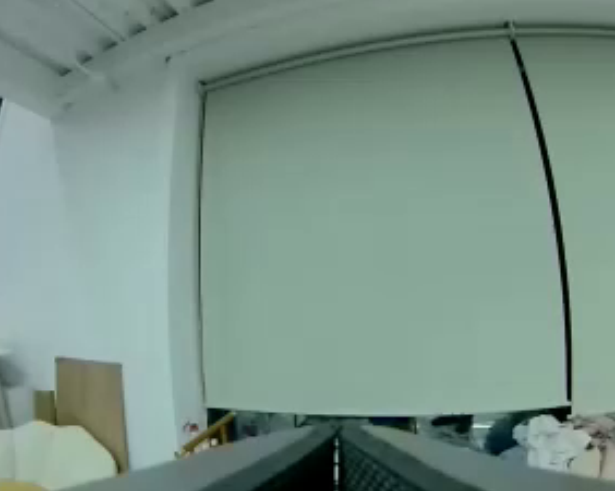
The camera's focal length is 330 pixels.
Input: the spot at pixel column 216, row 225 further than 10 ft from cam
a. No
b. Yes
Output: a
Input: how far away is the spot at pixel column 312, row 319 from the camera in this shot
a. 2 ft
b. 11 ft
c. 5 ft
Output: c
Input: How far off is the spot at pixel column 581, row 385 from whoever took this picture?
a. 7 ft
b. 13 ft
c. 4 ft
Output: c
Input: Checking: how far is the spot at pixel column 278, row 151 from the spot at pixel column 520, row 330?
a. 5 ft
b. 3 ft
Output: a
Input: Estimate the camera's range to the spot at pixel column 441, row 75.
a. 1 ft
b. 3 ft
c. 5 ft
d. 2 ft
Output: c
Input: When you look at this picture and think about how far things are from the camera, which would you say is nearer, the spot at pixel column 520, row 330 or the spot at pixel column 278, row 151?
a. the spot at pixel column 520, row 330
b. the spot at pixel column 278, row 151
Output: a
